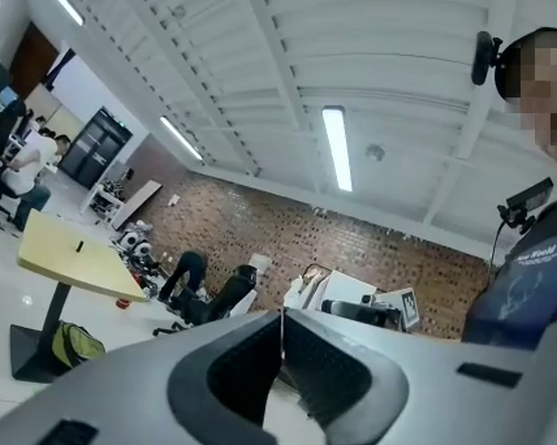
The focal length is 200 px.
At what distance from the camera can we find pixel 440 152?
163.2 centimetres

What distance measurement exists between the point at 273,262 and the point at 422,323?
7.172ft

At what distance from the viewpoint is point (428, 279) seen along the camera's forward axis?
2133 mm

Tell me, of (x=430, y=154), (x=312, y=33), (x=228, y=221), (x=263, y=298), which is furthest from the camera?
(x=228, y=221)

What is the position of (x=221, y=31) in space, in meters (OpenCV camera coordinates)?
(-0.597, -1.989, 1.494)

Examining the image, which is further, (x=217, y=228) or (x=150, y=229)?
(x=150, y=229)

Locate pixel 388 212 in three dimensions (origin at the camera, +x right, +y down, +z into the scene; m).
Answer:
(1.646, -0.132, 2.725)

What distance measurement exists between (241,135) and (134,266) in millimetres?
2900

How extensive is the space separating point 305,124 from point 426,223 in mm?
2150

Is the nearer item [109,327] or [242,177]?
[109,327]

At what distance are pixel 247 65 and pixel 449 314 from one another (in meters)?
3.795

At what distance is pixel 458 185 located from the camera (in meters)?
1.779

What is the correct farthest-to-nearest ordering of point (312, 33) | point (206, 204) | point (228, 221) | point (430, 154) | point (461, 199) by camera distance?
point (206, 204) → point (228, 221) → point (461, 199) → point (430, 154) → point (312, 33)

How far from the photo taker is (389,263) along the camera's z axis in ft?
7.898

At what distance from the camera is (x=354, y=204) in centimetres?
294.2

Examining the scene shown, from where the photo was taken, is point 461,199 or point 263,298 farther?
point 263,298

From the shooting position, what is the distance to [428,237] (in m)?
2.345

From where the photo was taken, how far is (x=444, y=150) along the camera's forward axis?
5.185ft

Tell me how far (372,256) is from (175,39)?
12.809ft

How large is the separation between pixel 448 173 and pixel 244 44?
2.476m

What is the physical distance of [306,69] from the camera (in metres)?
1.593

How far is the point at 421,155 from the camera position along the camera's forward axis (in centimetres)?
180.8

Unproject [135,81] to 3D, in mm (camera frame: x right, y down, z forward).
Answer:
(-2669, -2594, 2661)
